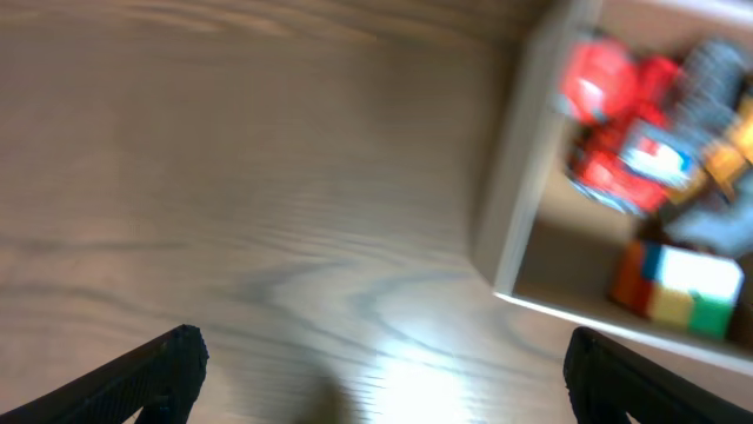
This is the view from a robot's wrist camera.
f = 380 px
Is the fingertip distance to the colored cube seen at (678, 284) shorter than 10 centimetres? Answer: Nope.
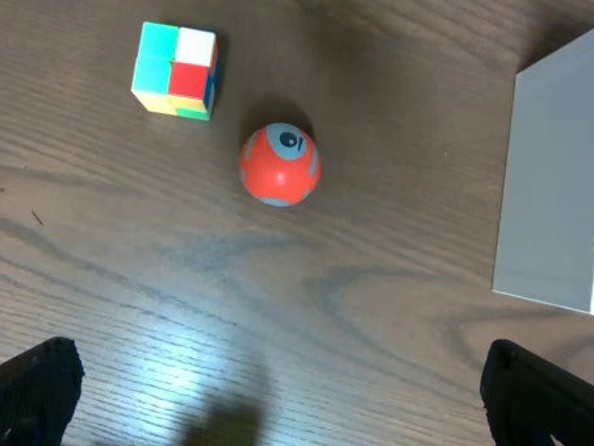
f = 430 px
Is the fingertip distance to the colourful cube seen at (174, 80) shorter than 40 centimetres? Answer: Yep.
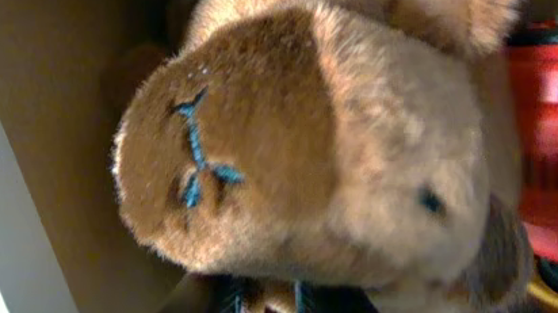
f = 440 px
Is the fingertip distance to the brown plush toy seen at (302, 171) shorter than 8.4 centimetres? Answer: Yep.
